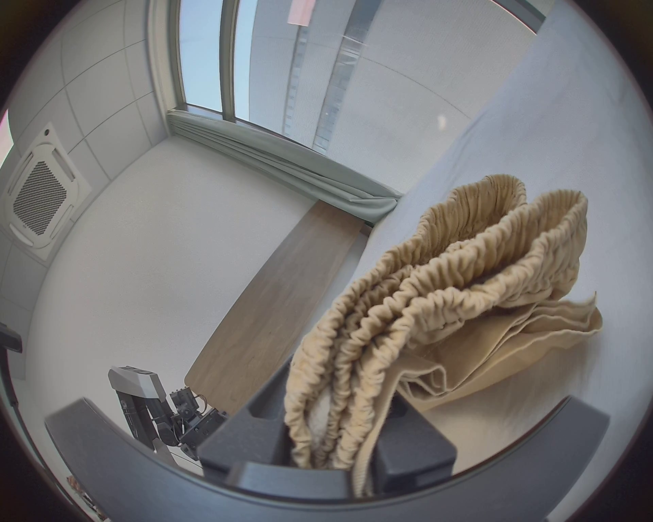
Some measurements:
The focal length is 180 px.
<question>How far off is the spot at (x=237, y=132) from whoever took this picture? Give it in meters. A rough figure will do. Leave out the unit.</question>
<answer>1.06</answer>
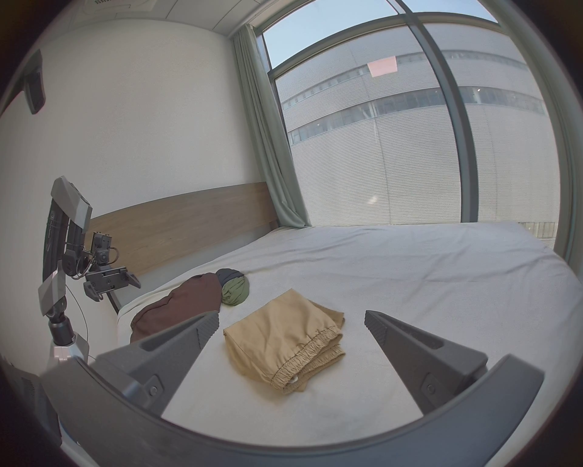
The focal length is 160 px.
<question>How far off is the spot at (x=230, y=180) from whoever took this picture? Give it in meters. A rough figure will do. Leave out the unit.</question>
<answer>1.23</answer>
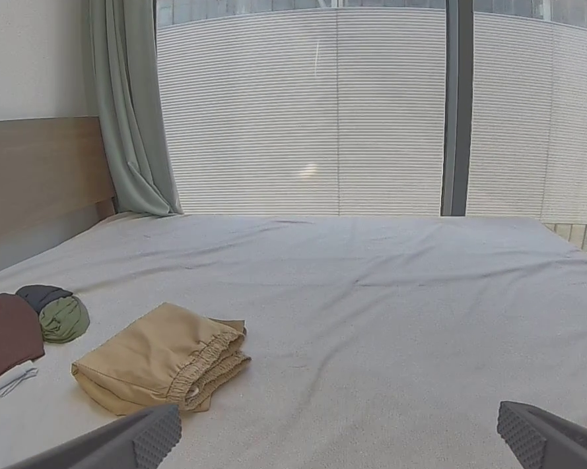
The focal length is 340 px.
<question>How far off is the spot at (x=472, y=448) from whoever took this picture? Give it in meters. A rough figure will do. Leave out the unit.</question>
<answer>0.34</answer>
